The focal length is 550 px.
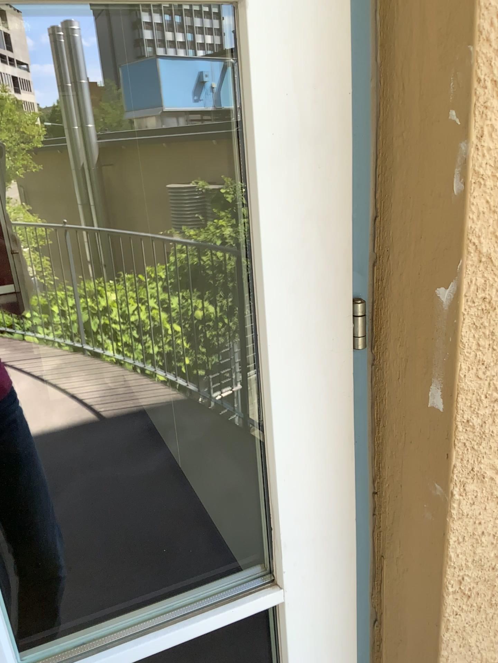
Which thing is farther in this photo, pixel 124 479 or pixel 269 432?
pixel 124 479

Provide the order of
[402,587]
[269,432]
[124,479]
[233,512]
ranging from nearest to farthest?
[269,432] → [402,587] → [233,512] → [124,479]

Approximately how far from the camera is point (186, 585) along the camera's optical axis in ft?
2.93

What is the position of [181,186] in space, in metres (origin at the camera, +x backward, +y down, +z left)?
(-1.84, -0.46, 0.22)

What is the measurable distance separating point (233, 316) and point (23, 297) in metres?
0.59

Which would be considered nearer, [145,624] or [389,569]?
[145,624]

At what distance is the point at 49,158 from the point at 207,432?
1.95 metres

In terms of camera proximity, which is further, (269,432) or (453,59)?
(269,432)

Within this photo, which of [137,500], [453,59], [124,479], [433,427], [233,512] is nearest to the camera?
[453,59]

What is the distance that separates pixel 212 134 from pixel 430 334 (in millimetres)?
1109

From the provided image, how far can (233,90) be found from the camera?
64cm

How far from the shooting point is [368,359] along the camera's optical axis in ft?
2.57

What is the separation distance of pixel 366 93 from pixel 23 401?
144 cm

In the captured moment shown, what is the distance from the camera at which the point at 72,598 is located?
2.00 m

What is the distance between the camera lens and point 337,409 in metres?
0.76

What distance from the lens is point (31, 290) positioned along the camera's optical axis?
1.36 m

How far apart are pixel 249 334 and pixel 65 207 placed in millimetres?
2798

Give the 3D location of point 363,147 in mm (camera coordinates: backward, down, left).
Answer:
(-691, -220, -144)

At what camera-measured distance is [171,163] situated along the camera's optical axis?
6.16 feet

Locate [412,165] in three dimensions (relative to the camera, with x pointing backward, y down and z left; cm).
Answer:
(-63, -18, -19)

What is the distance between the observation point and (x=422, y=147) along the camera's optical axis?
0.61m

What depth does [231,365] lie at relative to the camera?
183cm

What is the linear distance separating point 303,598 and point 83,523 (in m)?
1.84
